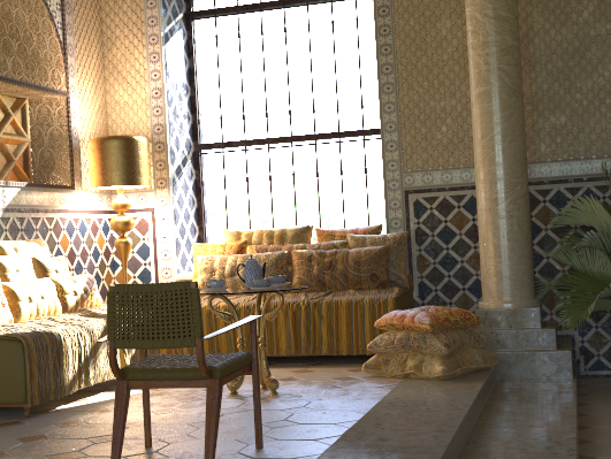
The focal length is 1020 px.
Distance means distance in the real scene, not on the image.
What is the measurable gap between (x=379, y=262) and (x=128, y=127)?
396cm

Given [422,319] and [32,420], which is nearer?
[32,420]

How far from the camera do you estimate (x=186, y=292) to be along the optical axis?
6.37 meters

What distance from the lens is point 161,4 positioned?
13.3m

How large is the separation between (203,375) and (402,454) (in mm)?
1396

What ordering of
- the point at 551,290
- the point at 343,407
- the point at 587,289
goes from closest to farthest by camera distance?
the point at 343,407 → the point at 587,289 → the point at 551,290

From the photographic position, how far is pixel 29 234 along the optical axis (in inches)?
447

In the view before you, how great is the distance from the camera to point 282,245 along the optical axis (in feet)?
41.1

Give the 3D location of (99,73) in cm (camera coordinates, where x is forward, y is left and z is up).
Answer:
(1335, 272, 207)

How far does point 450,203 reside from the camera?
486 inches

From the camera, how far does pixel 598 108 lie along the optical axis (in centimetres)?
1191

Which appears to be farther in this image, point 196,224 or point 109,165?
point 196,224

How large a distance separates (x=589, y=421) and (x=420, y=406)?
1893 millimetres

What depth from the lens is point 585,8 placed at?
39.2ft

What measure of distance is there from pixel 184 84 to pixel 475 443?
7.78m

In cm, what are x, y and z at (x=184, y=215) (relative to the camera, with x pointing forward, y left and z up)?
(1369, 163, 19)

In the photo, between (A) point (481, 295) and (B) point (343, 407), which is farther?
(A) point (481, 295)

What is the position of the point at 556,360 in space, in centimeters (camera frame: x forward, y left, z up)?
(1081, -262, -137)

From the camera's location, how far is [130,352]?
1061cm

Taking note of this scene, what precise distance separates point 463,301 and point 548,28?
11.0ft

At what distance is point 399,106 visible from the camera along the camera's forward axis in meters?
12.5

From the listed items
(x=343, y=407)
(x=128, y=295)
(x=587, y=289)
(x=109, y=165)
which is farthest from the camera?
(x=109, y=165)

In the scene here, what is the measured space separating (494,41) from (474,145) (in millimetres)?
1152
